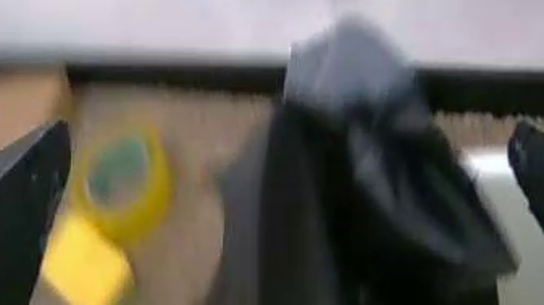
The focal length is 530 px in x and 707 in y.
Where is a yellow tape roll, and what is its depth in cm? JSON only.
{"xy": [123, 176], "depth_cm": 67.9}
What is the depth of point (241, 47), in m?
0.658
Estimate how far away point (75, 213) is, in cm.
63.7
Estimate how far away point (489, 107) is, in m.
0.578
